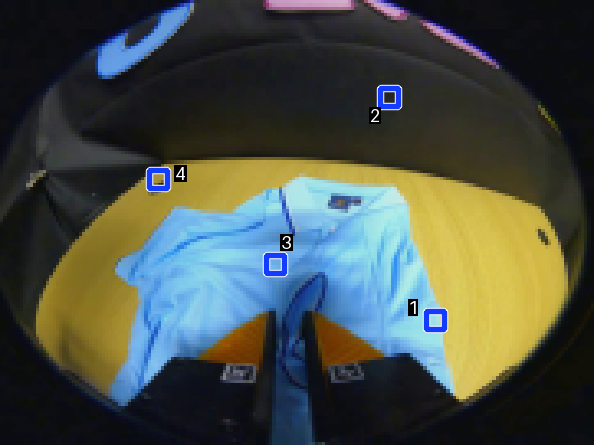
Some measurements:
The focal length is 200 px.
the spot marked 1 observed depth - 0.13 m
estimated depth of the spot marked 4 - 0.37 m
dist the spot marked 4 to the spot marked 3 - 0.38 m
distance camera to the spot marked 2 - 0.21 m
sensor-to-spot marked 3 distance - 0.20 m
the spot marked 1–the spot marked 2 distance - 0.32 m
